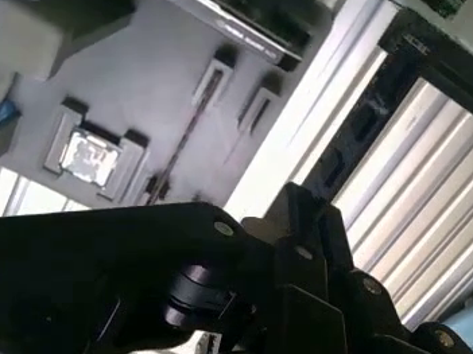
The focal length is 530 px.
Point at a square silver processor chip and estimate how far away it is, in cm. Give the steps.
Pixel: (89, 158)
Edge pixels: (66, 148), (114, 169)
Apparent size = sqrt((114 - 66)^2 + (169 - 148)^2) = 52 px
True size: about 3.6 cm
Depth = focal length * true size / apparent size = 530 * 3.6 / 52 = 36.7 cm
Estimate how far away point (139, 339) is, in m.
0.097
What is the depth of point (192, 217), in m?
0.110
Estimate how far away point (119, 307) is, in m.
0.095
